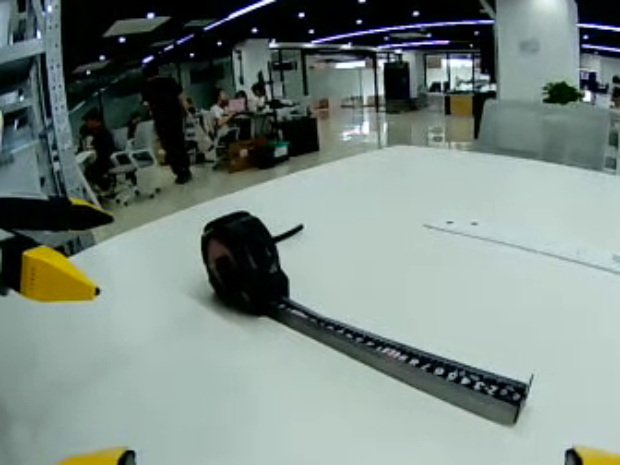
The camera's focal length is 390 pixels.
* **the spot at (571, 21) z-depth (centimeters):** 388
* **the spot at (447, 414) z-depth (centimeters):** 22
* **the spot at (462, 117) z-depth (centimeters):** 519
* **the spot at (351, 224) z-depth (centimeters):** 56
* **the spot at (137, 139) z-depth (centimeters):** 441
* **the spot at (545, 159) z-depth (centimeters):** 105
